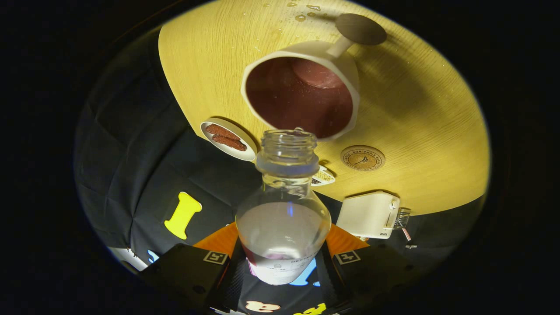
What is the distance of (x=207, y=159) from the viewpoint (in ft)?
2.214

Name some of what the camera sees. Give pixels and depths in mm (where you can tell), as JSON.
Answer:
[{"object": "white boxy appliance", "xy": [369, 214], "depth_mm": 309}, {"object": "wooden table", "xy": [428, 113]}, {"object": "small plate", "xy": [228, 139], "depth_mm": 390}, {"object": "bottle", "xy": [283, 218], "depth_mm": 78}, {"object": "cup", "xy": [306, 94], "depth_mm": 154}, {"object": "round coaster", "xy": [362, 158], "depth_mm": 256}]

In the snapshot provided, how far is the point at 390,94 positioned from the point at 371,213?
0.330 m

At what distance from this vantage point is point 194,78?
0.683ft

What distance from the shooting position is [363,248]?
0.069m

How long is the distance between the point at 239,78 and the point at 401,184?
1.484 feet

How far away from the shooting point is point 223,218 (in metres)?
0.579

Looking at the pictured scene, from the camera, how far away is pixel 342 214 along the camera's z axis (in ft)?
1.443

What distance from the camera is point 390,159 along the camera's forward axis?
0.222 meters

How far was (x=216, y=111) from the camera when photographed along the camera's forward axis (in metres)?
0.308

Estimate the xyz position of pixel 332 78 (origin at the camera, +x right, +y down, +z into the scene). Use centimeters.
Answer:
(5.8, -11.5, 13.5)

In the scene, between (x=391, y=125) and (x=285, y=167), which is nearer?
(x=285, y=167)

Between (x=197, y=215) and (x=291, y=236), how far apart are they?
0.702 meters

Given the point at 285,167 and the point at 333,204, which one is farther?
the point at 333,204

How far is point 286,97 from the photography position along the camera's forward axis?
5.71 inches

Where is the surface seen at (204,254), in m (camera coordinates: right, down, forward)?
(-0.051, 0.067, 0.063)

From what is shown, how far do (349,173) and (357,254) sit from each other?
0.297 m
